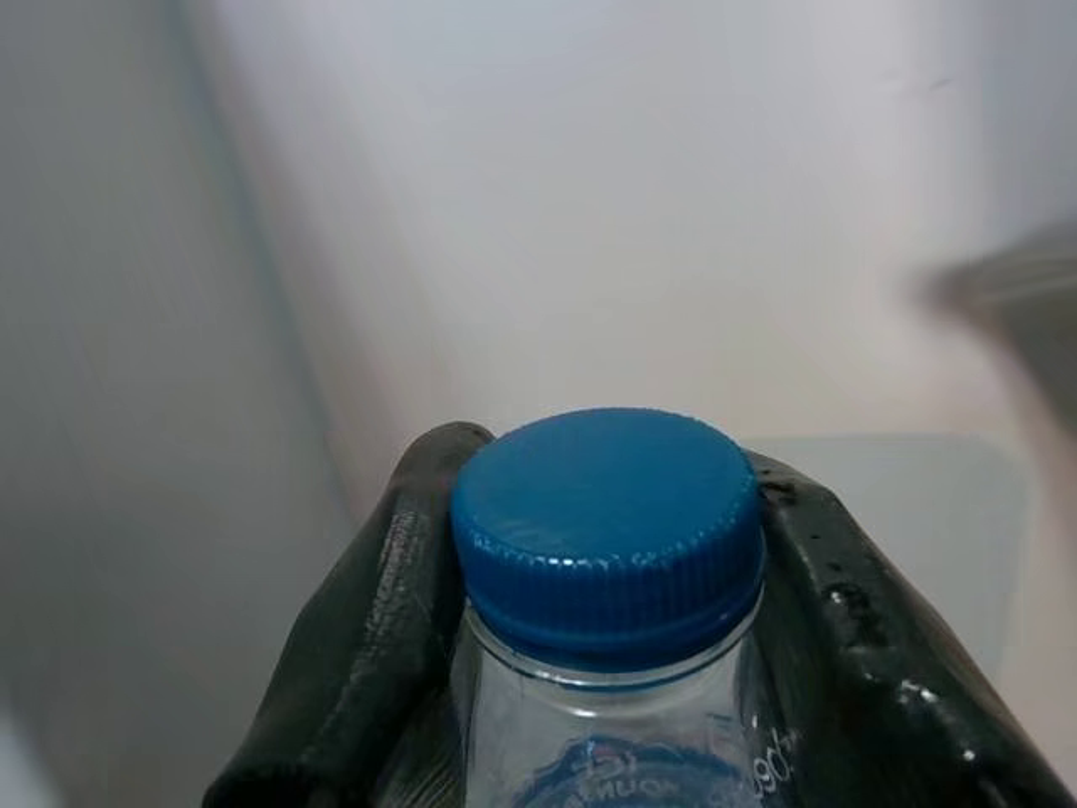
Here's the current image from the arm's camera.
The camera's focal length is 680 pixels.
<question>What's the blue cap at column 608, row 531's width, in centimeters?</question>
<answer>Approximately 3 cm.</answer>
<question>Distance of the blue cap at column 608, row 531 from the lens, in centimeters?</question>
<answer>It's roughly 6 cm from the lens.</answer>
